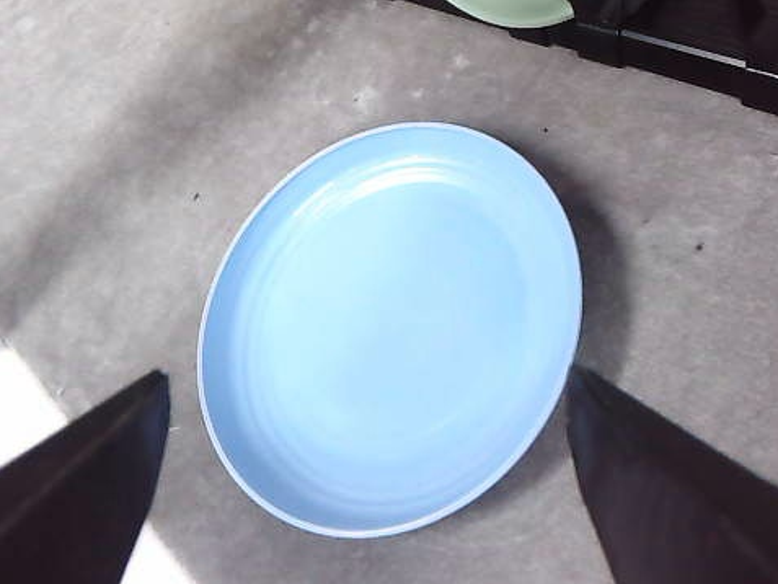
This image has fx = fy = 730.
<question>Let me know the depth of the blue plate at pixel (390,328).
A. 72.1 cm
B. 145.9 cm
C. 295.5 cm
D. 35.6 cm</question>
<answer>D</answer>
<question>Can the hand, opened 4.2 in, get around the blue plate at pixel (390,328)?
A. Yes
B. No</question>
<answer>B</answer>
